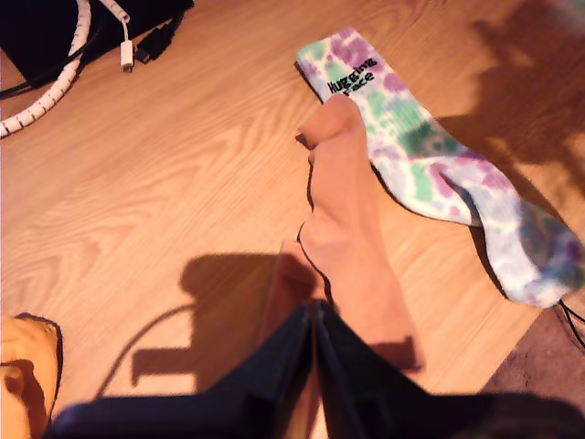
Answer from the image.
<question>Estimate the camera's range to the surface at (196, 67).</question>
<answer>Roughly 406 mm.</answer>
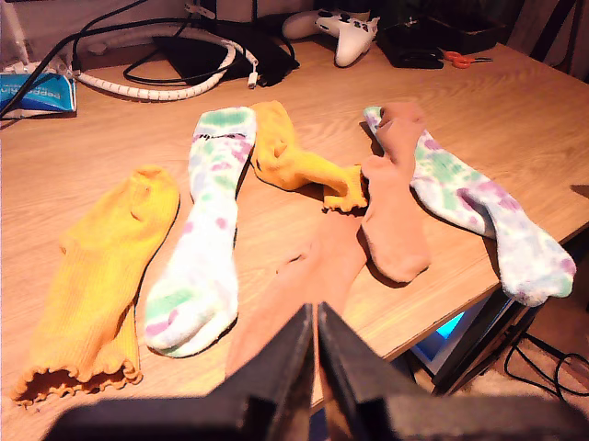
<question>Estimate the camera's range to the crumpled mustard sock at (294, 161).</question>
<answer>Roughly 414 mm.</answer>
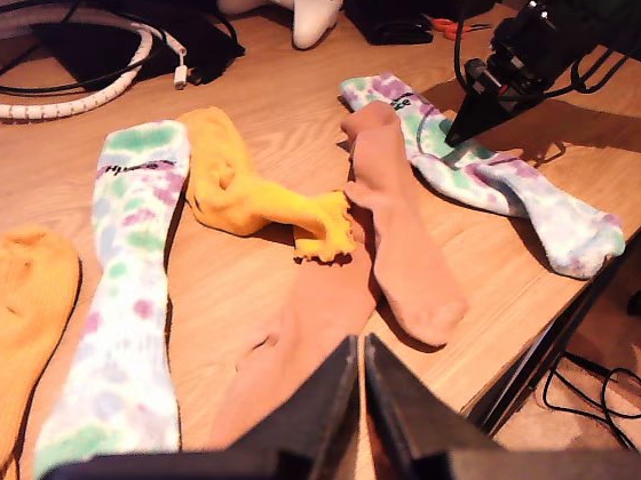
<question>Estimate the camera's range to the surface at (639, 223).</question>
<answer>Roughly 440 mm.</answer>
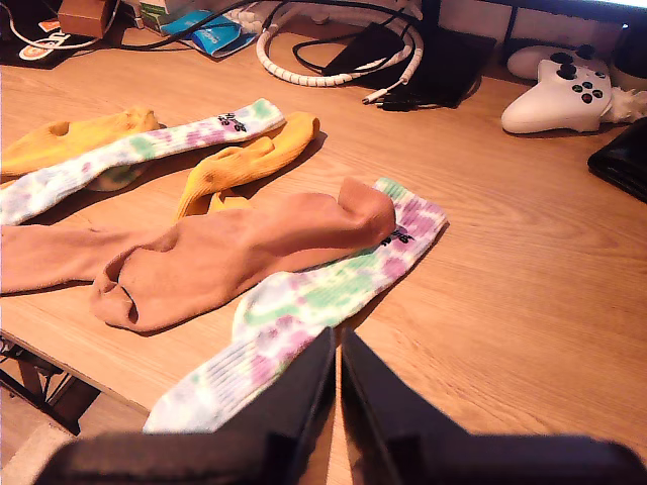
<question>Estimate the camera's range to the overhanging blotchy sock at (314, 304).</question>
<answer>Roughly 356 mm.</answer>
